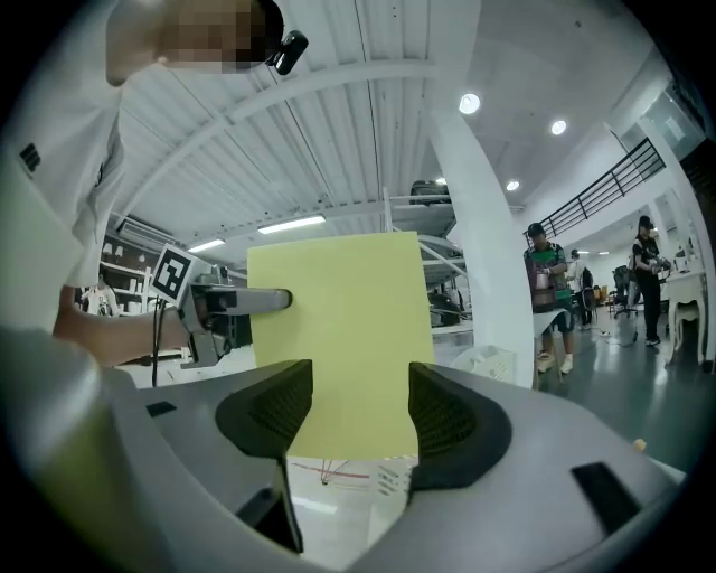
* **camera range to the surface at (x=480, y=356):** 25 centimeters
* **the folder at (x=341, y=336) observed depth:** 20 centimeters
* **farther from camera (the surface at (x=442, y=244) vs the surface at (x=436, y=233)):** The surface at (x=436, y=233)
